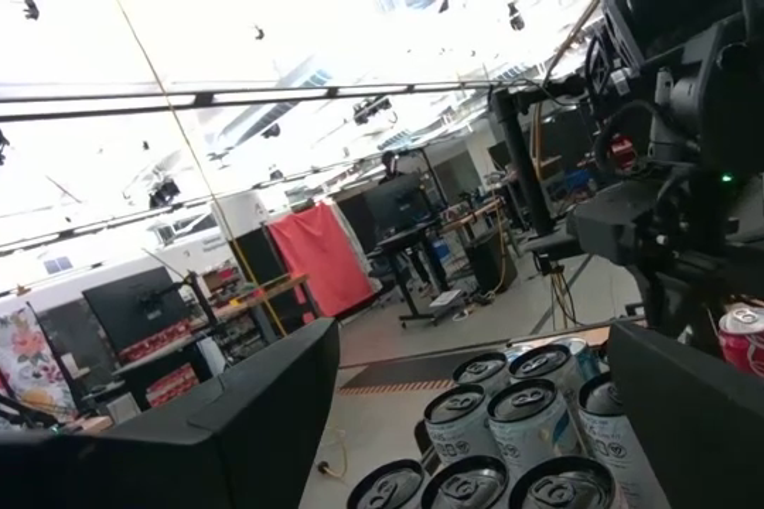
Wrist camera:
Splitting the image with a vertical line between the red Coca-Cola can at (760, 341) and the silver can at (454, 414), is the silver can at (454, 414) in the right or left part? Answer in JSON.
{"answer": "left"}
With only leftward moves allowed in the camera's view, which of the silver can at (454, 414) or the red Coca-Cola can at (760, 341) should be moved to close the gap between them? Answer in JSON.
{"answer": "the red Coca-Cola can"}
